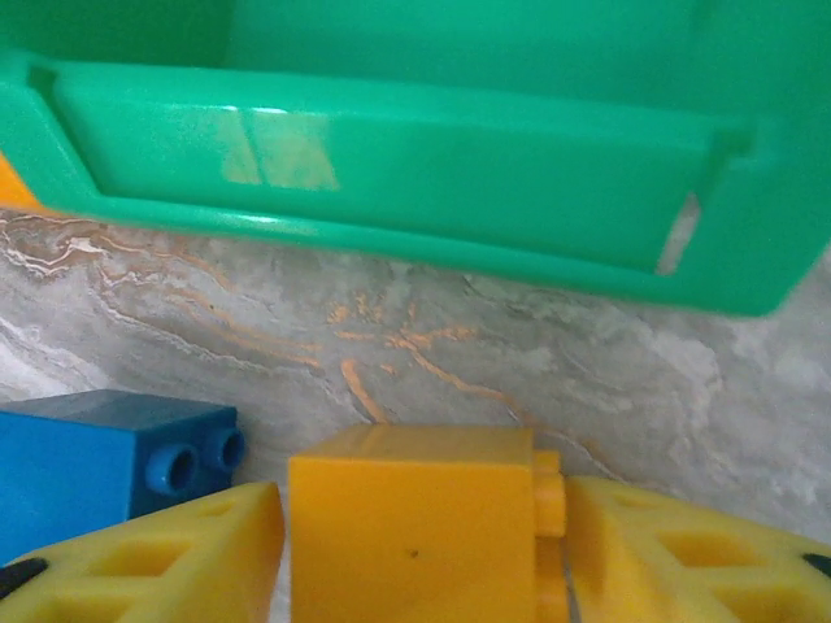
Want the blue lego near column 94, row 460 closer to the image centre? Push it from which side, right or left?
a. left
b. right
Answer: a
Moving the blue lego near column 94, row 460 the least distance sideways to touch a side border, which border, right or left, would it touch?
a. right
b. left
Answer: b
